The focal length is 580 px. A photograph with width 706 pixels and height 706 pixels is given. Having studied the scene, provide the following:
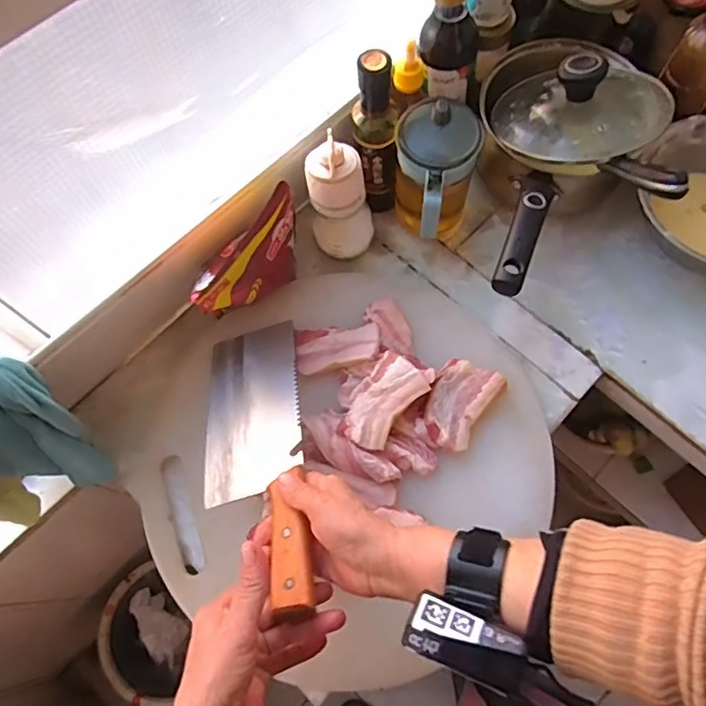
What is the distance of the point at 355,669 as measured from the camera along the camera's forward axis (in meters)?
0.555

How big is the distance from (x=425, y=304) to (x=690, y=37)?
0.406 meters

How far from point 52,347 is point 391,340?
33.4 centimetres

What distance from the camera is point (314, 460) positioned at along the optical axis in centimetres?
58.1

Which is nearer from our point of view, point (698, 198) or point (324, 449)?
point (324, 449)

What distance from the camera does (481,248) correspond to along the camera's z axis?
70.8 centimetres

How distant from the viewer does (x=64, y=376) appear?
0.678 metres

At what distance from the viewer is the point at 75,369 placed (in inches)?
26.82

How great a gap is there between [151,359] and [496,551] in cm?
46.3

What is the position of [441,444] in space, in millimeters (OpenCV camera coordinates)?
(89, 92, 580)

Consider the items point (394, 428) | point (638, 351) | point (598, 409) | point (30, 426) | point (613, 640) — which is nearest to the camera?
point (613, 640)

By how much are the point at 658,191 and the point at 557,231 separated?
0.551 ft

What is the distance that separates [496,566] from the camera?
0.365 m

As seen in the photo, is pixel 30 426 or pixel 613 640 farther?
pixel 30 426

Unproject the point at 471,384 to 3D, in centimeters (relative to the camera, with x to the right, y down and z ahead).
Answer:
(12.3, 3.3, 59.7)

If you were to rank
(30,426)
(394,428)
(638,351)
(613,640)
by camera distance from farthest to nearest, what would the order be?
(638,351) → (394,428) → (30,426) → (613,640)

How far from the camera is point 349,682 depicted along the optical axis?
1.803 feet

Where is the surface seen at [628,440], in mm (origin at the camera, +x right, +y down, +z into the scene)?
(401, 127, 839)

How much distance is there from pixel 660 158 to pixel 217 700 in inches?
28.10

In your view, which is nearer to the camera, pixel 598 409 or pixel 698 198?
pixel 698 198

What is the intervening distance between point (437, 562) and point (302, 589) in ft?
0.346

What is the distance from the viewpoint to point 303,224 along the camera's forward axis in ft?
2.261

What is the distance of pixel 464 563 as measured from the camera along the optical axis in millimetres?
372
